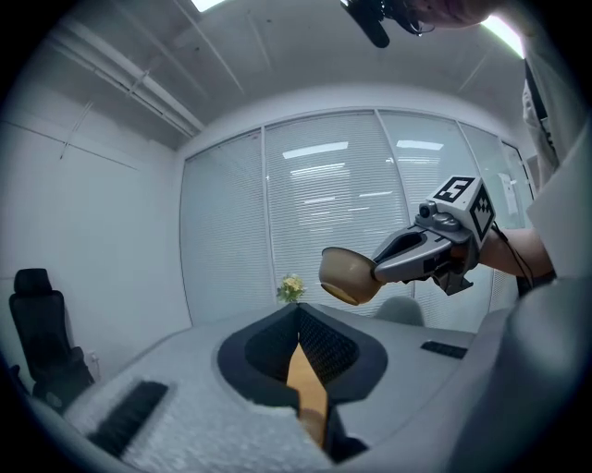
Input: How far does the surface at (227, 127) lie from the point of view of this shot? Roughly is fine. Tell me briefly.
Output: Estimated at 124 cm.
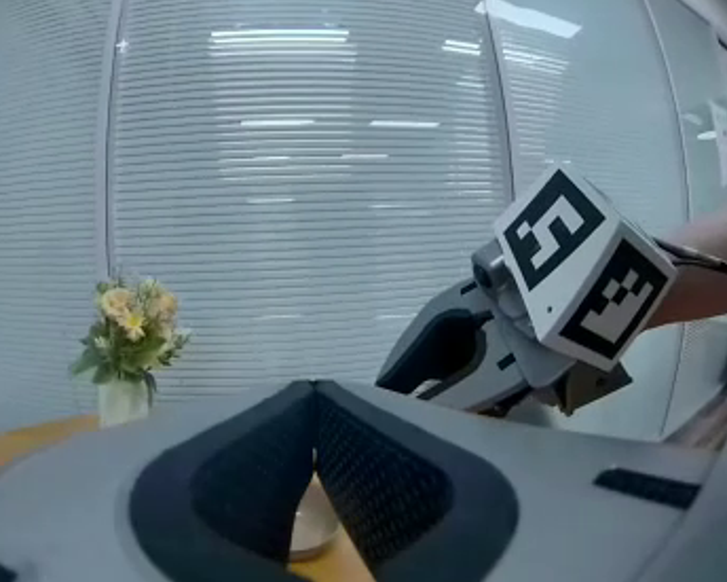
Input: How far does the surface at (282, 223) lie from the point of view of this shot? Roughly is fine. Tell me briefly.
Output: Estimated at 72 cm.
